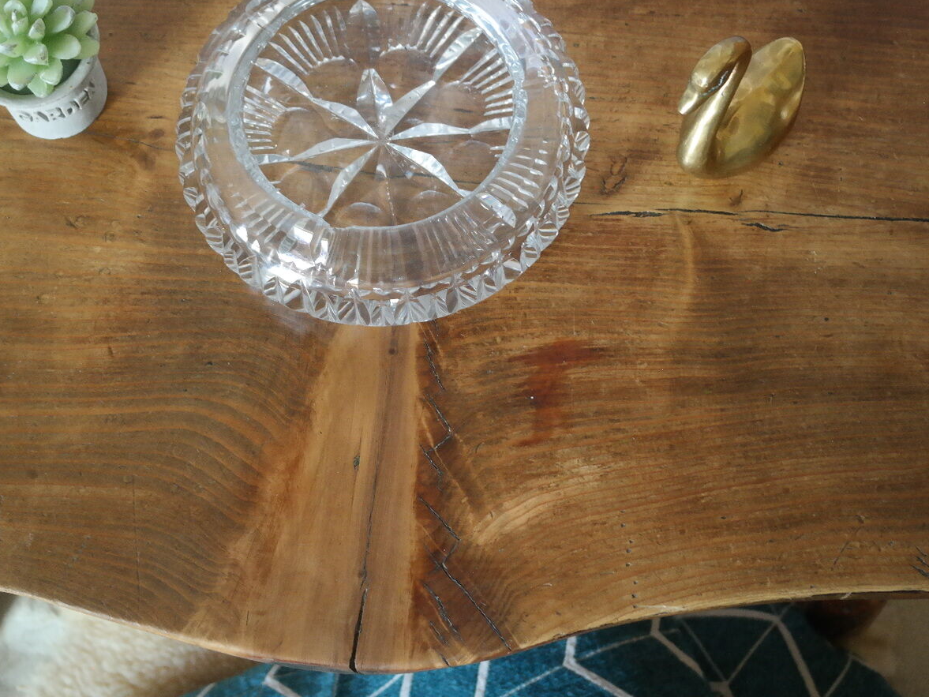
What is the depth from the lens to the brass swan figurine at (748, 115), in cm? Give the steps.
Opposite edges: (733, 36), (733, 175)
True span across the line of sight ≈ 6.8 cm
Span in the image = 175 − 36 = 139 px
Focal length ≈ 1510 px
Depth = focal length × true span ÷ span in the image = 1510 × 6.8 ÷ 139 = 73.9 cm
